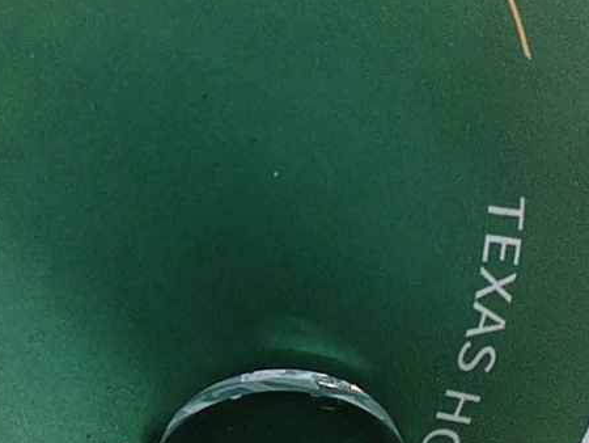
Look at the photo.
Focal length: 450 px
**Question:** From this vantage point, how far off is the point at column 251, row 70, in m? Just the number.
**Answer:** 0.093

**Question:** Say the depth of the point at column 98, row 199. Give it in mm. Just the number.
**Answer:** 91

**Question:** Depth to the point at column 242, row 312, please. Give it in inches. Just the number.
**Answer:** 3.7

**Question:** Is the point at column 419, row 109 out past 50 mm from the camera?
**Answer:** Yes

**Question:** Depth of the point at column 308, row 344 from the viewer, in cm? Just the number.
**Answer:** 9.4

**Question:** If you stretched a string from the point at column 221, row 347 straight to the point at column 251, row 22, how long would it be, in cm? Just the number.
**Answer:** 7.2

